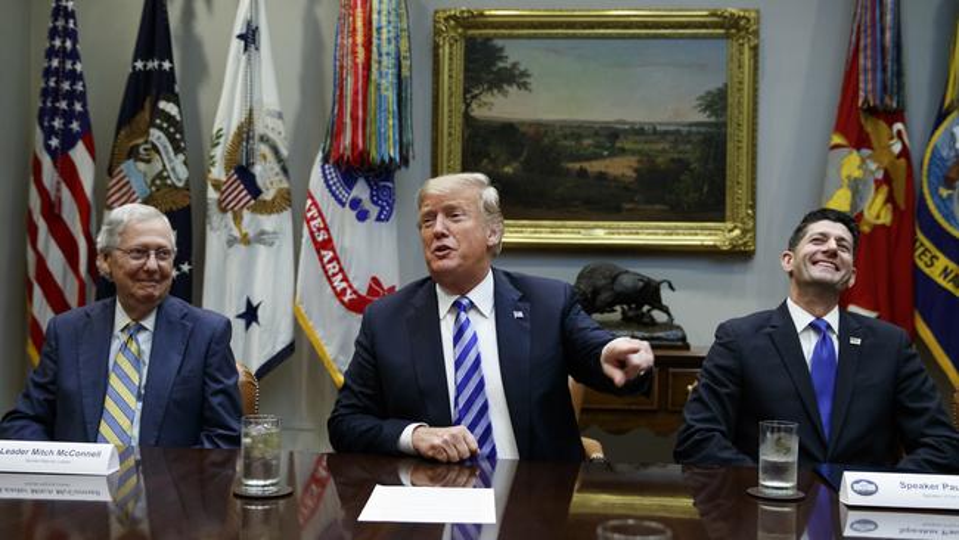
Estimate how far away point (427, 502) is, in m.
1.702
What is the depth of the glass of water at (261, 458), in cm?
180.6
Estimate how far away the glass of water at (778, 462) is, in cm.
182.2
